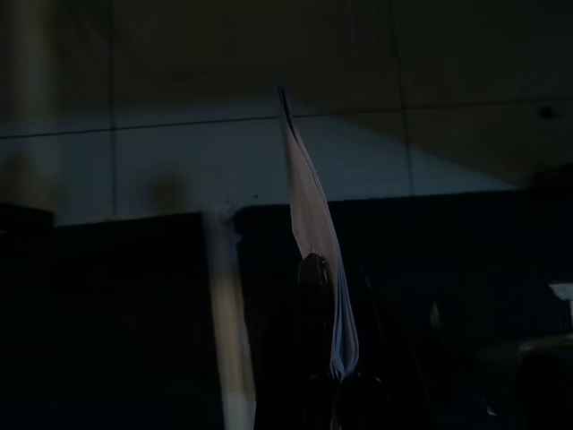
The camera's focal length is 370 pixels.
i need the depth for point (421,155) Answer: 738 mm
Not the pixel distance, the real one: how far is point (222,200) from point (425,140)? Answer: 429 mm
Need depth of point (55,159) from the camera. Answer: 745 mm
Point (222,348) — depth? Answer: 672 mm
